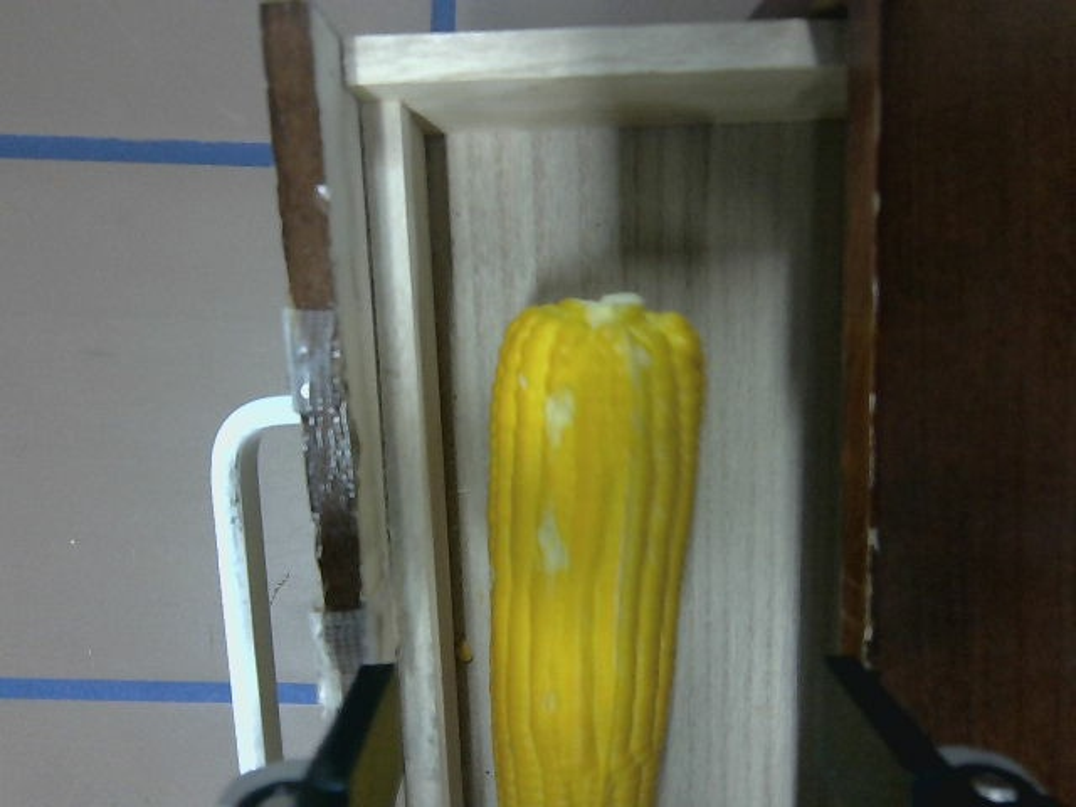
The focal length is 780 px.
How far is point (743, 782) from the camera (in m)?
0.24
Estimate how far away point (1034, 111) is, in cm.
13.0
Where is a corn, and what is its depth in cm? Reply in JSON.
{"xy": [599, 379], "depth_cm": 17.7}
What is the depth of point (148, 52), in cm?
32.0
